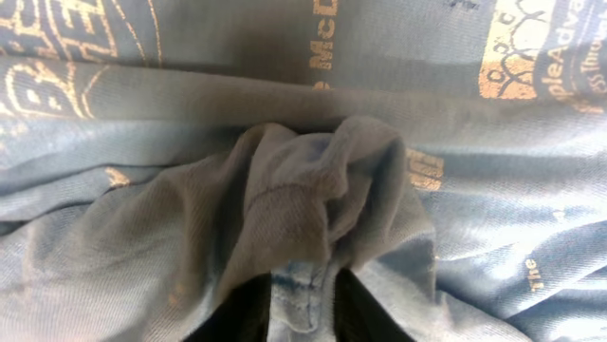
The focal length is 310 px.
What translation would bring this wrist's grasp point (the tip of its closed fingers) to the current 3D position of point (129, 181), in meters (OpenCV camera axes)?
(-0.054, -0.031, 0.000)

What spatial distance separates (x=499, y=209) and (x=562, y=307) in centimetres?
6.0

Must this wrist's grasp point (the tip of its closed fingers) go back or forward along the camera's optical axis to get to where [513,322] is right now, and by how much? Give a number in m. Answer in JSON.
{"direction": "forward", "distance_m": 0.030}

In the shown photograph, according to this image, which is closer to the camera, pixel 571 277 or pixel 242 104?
pixel 242 104

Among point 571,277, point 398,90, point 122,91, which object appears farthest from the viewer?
point 571,277

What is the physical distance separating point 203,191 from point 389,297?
0.220 ft

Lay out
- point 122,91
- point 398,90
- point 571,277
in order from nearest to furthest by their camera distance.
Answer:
1. point 122,91
2. point 398,90
3. point 571,277

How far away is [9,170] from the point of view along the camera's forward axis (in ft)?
0.304

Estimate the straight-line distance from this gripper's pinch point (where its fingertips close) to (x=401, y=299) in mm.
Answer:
33

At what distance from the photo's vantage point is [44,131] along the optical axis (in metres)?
0.089

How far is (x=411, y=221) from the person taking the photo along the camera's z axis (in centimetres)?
9.3

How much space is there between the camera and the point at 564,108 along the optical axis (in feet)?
0.282

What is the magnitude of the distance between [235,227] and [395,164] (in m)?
0.047

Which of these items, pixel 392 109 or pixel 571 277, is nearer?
pixel 392 109

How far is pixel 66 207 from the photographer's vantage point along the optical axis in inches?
3.74

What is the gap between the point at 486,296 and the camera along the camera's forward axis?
124 mm

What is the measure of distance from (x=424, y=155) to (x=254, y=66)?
58 millimetres

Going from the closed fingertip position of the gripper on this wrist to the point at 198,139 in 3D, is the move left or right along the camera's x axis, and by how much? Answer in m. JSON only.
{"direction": "left", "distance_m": 0.031}

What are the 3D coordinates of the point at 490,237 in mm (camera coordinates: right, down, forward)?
(64, 22, 106)

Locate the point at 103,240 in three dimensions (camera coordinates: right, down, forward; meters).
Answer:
(-0.054, 0.018, 0.081)

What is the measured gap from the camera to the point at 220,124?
0.087 meters

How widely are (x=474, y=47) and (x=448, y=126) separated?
0.095 ft

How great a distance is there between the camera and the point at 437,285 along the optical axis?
121mm

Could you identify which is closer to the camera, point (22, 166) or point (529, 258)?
point (22, 166)

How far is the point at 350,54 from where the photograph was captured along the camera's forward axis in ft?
0.298

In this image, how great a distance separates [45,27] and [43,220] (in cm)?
5.5

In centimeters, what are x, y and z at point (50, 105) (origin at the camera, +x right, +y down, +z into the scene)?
(-6.2, -1.6, 7.4)
